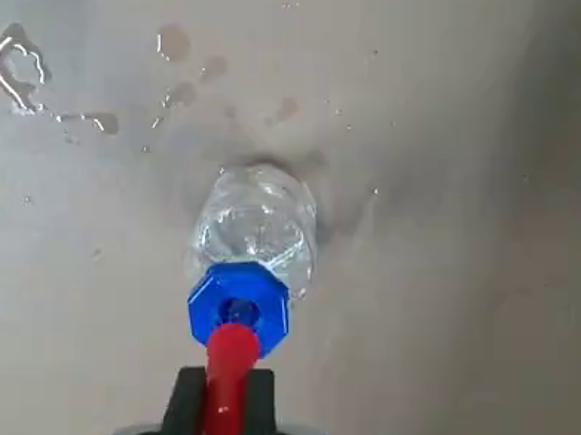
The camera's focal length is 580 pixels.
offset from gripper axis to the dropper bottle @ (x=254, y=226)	0.6 centimetres right; 3.2 centimetres up
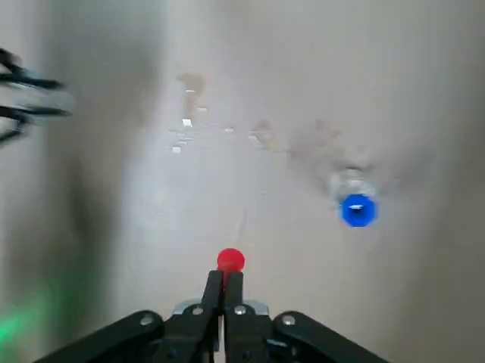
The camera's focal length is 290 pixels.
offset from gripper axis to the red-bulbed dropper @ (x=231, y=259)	0.2 centimetres right; 0.8 centimetres up
